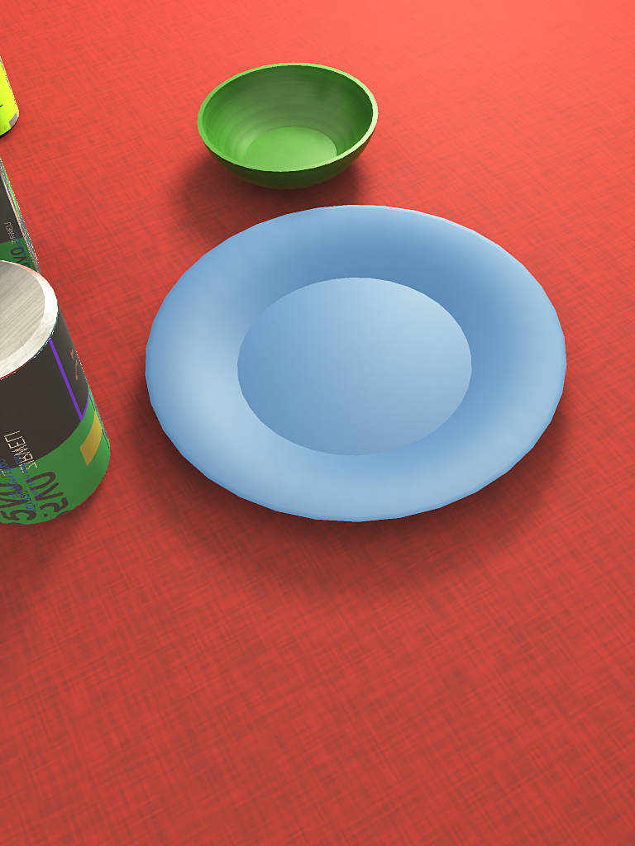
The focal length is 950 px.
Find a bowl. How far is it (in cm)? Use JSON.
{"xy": [288, 124], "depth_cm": 63.3}
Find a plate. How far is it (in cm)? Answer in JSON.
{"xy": [355, 363], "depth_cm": 50.5}
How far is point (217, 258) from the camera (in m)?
0.540
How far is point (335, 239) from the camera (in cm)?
55.2
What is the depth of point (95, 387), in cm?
50.8
